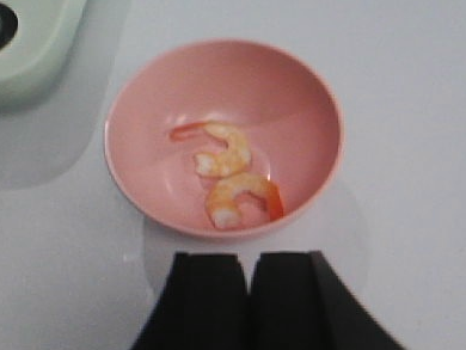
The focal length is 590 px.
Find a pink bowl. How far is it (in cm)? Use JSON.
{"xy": [250, 85], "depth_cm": 37.8}
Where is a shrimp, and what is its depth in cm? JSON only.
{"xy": [224, 212], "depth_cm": 35.1}
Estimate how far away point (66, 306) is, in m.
0.34
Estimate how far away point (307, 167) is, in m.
0.35
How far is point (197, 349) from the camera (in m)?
0.09
